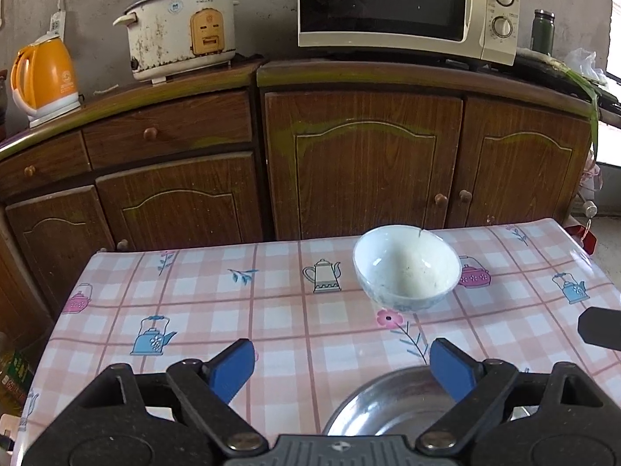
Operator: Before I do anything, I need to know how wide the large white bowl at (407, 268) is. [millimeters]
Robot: 109
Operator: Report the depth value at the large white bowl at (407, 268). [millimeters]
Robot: 377
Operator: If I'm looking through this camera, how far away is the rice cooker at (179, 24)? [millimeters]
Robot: 420
